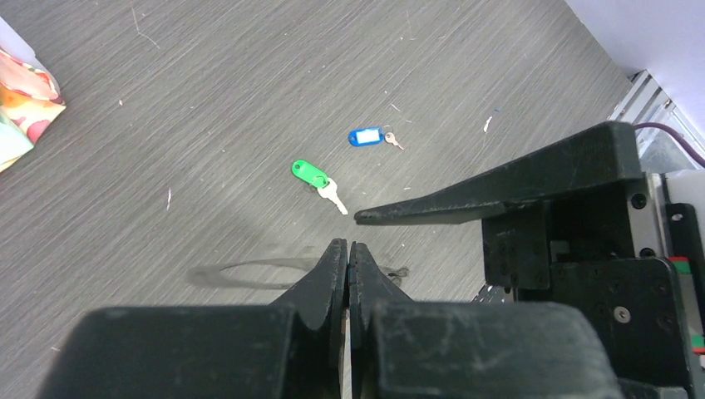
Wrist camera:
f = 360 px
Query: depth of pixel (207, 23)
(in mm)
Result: 445 mm.
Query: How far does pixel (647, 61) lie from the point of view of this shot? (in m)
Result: Approximately 0.615 m.
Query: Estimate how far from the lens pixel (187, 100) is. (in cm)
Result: That's 42.9 cm.
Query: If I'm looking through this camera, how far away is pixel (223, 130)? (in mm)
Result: Close to 436 mm.
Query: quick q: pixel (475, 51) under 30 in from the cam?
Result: yes
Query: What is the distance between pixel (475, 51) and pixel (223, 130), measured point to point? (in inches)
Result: Roughly 15.4 in in a straight line.
